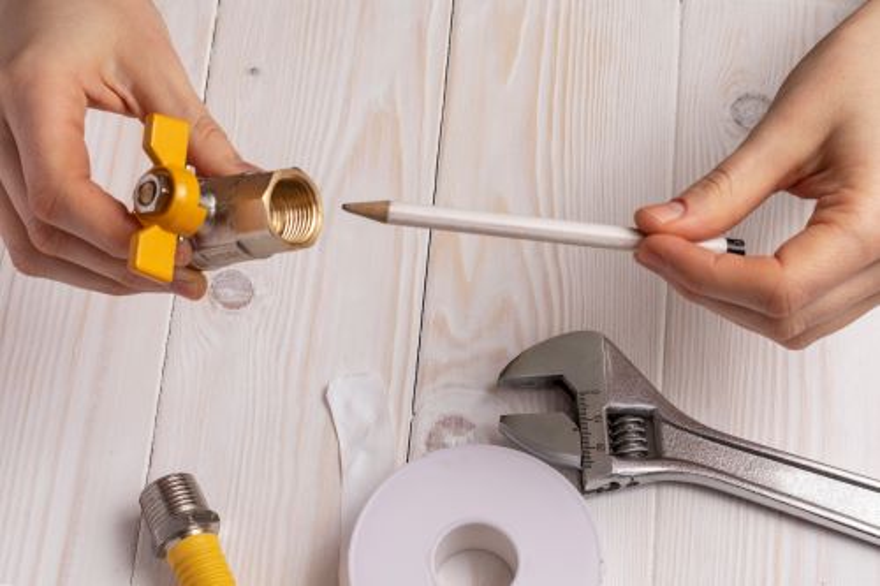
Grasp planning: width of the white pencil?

0.3 inches

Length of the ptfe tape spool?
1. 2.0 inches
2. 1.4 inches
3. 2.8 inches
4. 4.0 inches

4. 4.0 inches

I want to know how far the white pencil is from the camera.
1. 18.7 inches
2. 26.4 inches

2. 26.4 inches

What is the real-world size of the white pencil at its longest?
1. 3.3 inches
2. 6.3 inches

2. 6.3 inches

